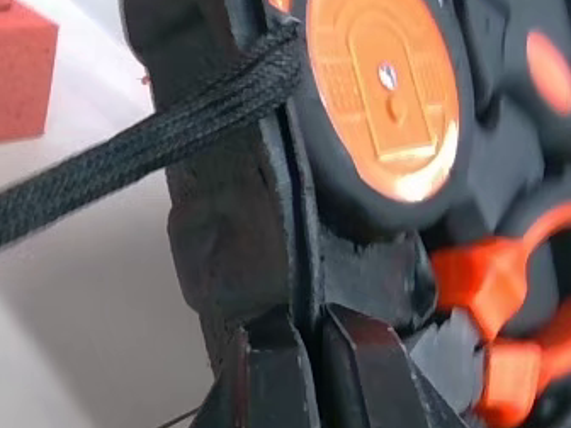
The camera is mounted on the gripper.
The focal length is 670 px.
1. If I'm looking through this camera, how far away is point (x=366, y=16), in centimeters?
Roughly 12.1 cm.
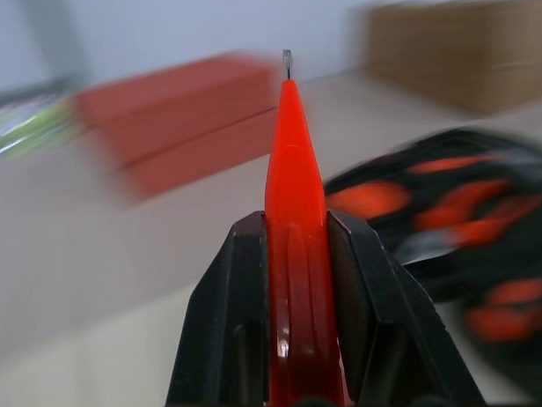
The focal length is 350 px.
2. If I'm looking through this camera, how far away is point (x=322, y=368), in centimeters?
Roughly 7.0 cm.
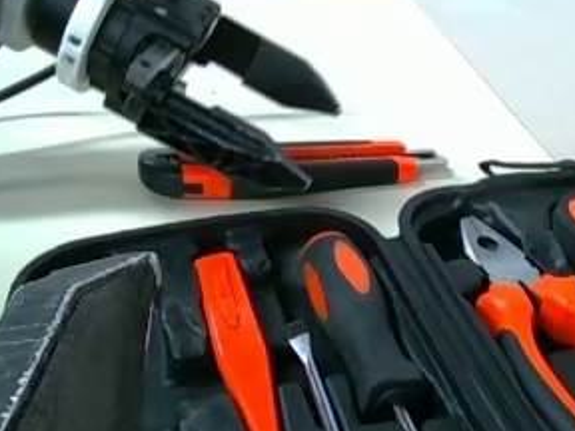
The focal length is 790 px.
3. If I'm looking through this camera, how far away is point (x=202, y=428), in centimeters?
Roughly 24.1 cm.
